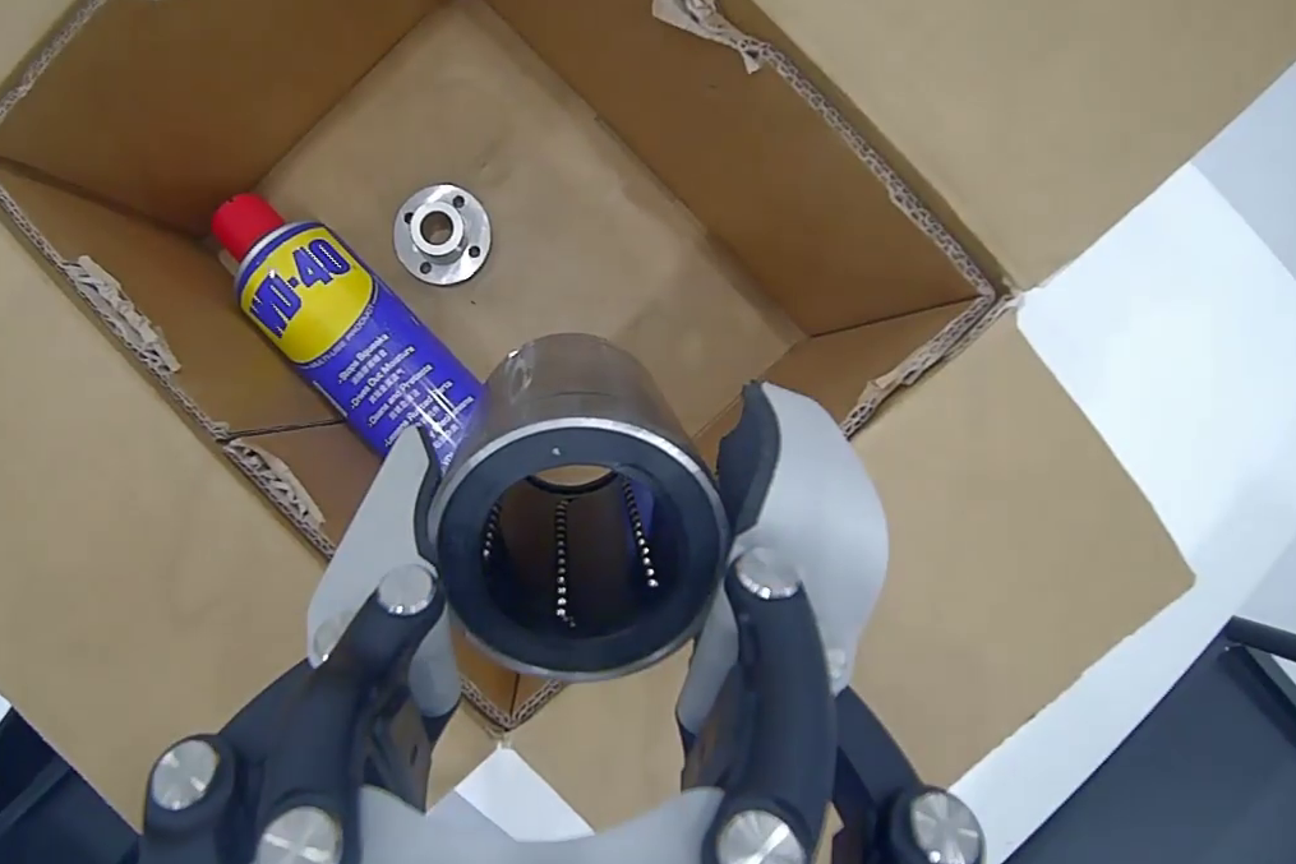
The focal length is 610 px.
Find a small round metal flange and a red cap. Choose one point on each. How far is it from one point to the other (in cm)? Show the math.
Small round metal flange: at (439, 232), depth ≈ 35.6 cm
Red cap: at (247, 218), depth ≈ 31.3 cm
Gap in the image plane ≈ 9.3 cm
Depth gap = 35.6 − 31.3 = 4.3 cm
Distance = √(gap in the image plane² + depth gap²) = √(9.3² + 4.3²) = 10.2 cm
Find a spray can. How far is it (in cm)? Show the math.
Pixel: (308, 292)
Edges: (296, 371), (386, 285)
Apparent size = √((386 − 296)² + (371 − 285)²) = 124 px
Actual size ≈ 6.3 cm
Depth = focal length × actual size ÷ apparent size = 610 × 6.3 ÷ 124 = 31.0 cm
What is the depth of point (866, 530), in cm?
9.3
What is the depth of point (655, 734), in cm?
21.5
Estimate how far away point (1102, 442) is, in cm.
19.9
